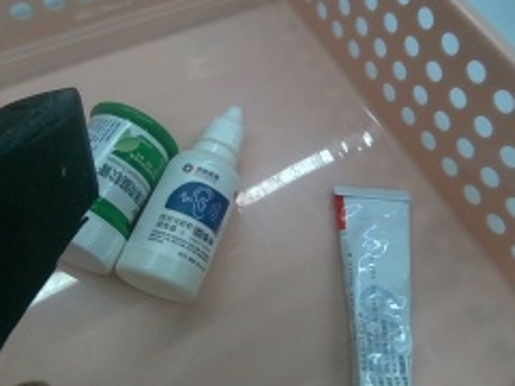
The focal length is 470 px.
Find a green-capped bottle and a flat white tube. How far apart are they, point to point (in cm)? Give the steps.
Green-capped bottle: at (119, 183), depth: about 16.8 cm
Flat white tube: at (372, 288), depth: about 18.0 cm
Gap across the image: about 10.2 cm
Depth gap = 18.0 - 16.8 = 1.2 cm
Straight-line distance = sqrt(gap across the image^2 + depth gap^2) = sqrt(10.2^2 + 1.2^2) = 10.3 cm
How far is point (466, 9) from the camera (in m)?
0.168
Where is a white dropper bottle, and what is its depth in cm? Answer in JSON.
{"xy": [189, 206], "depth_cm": 16.9}
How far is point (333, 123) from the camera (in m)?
0.233
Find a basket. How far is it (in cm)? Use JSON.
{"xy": [445, 69], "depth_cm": 18.4}
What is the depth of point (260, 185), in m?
0.211
